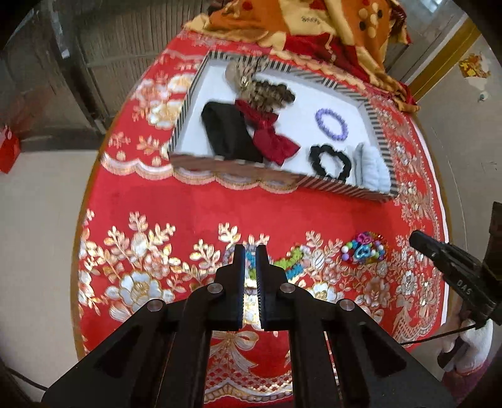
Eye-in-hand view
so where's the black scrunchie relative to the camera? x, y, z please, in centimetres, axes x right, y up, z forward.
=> (12.1, 6.4, 26.4)
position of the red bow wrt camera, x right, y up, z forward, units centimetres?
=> (3.0, 8.2, 22.5)
